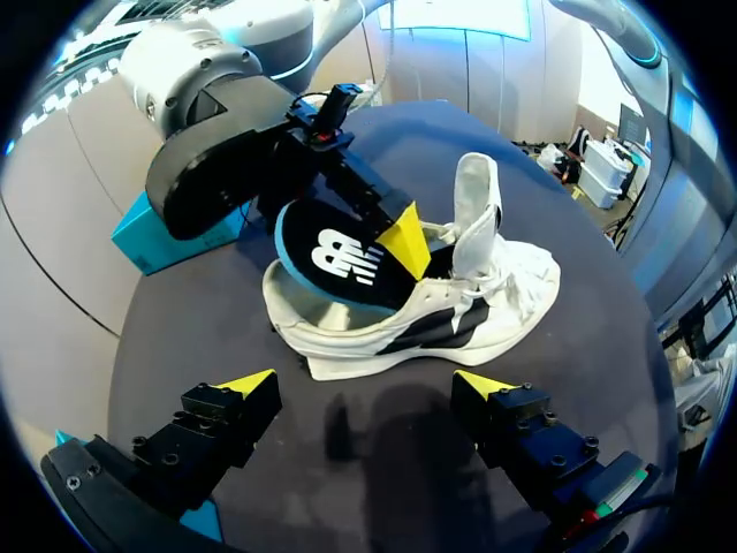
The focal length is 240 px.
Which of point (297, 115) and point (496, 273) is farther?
point (496, 273)

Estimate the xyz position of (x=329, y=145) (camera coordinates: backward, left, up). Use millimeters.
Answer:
(-113, 19, 72)

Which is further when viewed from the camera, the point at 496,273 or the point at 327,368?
the point at 327,368

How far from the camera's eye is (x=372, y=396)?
0.212 metres

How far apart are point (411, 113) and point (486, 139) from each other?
0.995 ft

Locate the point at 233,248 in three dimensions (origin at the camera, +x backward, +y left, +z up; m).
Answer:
(-0.378, 0.232, 0.060)

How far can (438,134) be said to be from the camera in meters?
0.520

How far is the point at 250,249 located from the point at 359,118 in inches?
24.04

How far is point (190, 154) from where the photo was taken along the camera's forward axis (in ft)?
0.248

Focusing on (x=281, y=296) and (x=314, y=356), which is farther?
(x=314, y=356)

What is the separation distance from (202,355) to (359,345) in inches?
9.52

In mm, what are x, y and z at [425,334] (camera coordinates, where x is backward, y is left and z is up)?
(-176, -44, -39)

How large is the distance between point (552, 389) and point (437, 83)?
2224 mm

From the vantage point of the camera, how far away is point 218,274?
0.346 meters

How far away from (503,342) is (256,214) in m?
0.449

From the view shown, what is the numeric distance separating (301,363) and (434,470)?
172 mm

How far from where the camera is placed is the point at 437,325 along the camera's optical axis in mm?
173

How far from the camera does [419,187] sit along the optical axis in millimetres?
387

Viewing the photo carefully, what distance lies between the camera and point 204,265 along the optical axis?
36.8cm

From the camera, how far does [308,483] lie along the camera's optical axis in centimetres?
16.7

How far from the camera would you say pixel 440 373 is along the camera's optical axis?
0.215 metres

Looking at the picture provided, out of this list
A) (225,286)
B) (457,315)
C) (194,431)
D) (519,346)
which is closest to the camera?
(194,431)

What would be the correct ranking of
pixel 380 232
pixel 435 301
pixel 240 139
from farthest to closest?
pixel 435 301 → pixel 380 232 → pixel 240 139
